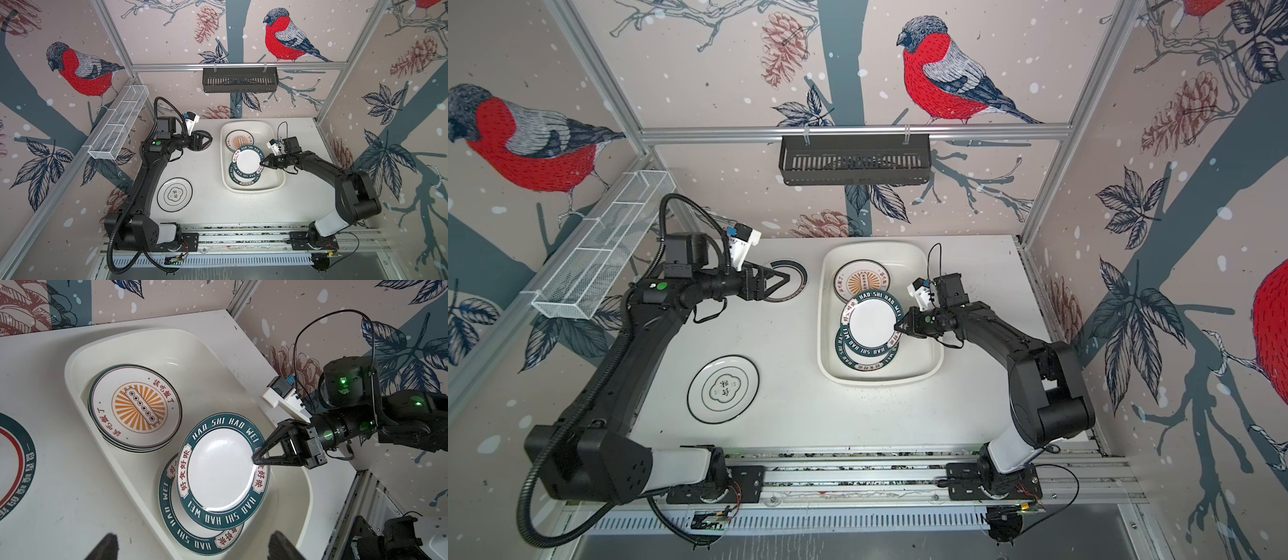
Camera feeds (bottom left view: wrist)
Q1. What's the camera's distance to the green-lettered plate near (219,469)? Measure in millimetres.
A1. 379 mm

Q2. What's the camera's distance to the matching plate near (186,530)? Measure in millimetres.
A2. 369 mm

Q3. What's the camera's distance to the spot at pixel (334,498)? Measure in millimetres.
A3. 651 mm

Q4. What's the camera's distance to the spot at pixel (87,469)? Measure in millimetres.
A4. 334 mm

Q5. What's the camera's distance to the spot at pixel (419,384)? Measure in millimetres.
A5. 657 mm

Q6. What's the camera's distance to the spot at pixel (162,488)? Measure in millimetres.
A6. 375 mm

